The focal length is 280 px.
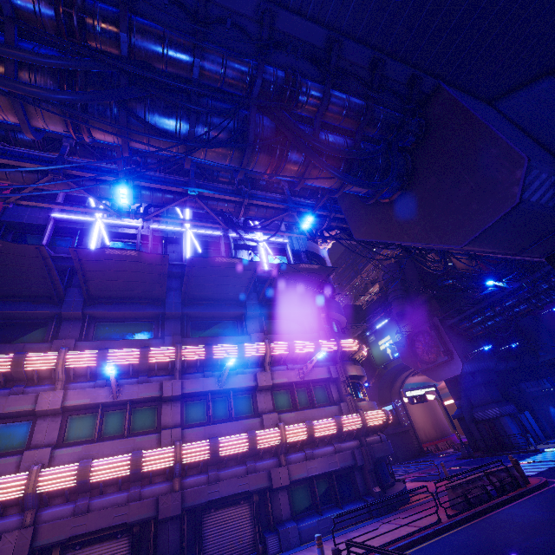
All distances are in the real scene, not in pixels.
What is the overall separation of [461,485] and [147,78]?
1945cm

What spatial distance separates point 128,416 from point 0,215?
1403 centimetres

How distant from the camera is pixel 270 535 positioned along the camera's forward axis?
481 inches

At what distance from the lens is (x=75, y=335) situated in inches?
568

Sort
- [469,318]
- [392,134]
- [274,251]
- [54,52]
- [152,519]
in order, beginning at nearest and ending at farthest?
1. [54,52]
2. [392,134]
3. [152,519]
4. [274,251]
5. [469,318]

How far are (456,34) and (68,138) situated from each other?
48.1 ft

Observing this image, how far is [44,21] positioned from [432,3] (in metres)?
9.41

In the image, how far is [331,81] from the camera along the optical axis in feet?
25.1

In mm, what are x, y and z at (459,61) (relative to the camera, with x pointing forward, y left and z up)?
(8906, -5831, 6944)

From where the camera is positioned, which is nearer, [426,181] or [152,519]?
[426,181]

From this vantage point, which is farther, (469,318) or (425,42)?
(469,318)

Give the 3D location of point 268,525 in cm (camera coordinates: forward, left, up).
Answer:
(1277, 42, -1140)

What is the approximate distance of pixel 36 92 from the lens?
4.90 meters

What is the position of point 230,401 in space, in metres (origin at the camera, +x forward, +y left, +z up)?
(15.18, 2.59, -6.81)

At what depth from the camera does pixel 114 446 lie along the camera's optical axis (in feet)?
39.7

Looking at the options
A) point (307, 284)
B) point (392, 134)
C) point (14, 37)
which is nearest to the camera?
point (14, 37)

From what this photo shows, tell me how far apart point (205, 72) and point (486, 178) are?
7.84m

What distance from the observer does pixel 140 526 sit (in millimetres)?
11203

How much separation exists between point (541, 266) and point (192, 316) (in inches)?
1121

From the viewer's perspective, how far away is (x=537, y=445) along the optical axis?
83.9 feet

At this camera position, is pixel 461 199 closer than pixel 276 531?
Yes

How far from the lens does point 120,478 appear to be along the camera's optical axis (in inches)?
448

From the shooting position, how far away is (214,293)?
683 inches
